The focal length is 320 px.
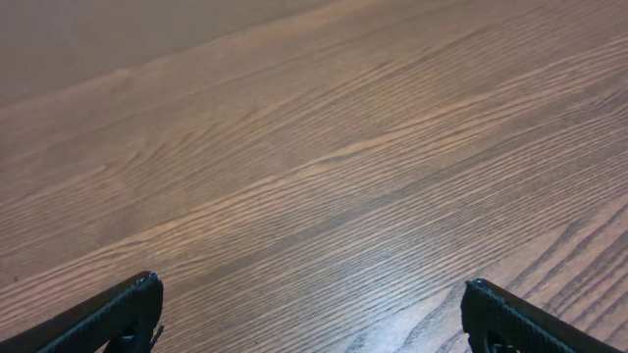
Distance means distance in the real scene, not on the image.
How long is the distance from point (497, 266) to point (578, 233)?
67 mm

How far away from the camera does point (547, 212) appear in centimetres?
24.4

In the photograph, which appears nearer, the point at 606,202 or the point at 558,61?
the point at 606,202

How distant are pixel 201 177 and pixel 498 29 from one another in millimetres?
440

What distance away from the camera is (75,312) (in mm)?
66

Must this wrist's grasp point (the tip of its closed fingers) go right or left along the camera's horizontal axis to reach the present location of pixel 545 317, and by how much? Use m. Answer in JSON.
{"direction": "right", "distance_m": 0.050}

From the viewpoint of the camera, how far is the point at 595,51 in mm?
373

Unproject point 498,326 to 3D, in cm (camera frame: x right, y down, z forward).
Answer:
(4.5, 3.7, 7.8)

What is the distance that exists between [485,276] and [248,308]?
0.167 m

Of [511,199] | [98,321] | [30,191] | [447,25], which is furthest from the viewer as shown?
[447,25]

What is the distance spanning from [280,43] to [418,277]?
1.383 feet

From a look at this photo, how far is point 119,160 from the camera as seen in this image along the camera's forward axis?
0.363 m

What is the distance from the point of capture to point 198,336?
218 mm

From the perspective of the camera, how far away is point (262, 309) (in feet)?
0.738

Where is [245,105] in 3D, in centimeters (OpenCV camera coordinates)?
(-8.7, -9.0, 40.2)

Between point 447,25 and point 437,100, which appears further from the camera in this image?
point 447,25

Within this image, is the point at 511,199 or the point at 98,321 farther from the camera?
the point at 511,199

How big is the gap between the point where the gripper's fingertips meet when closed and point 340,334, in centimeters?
13.2

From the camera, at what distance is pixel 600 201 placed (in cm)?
24.4

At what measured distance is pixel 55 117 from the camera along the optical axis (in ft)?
1.487

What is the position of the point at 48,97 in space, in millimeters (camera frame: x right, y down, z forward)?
(-420, -125, 497)

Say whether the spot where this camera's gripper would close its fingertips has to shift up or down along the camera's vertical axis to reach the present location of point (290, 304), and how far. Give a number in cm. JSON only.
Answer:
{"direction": "down", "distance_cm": 5.6}

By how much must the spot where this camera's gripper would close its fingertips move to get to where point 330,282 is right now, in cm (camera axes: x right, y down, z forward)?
(1.2, 4.3, 13.5)

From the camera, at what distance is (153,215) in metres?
0.299

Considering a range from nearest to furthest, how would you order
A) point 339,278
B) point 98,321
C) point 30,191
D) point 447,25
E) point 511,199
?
point 98,321, point 339,278, point 511,199, point 30,191, point 447,25

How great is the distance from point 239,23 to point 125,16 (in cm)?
17.8

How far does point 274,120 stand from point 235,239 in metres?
0.160
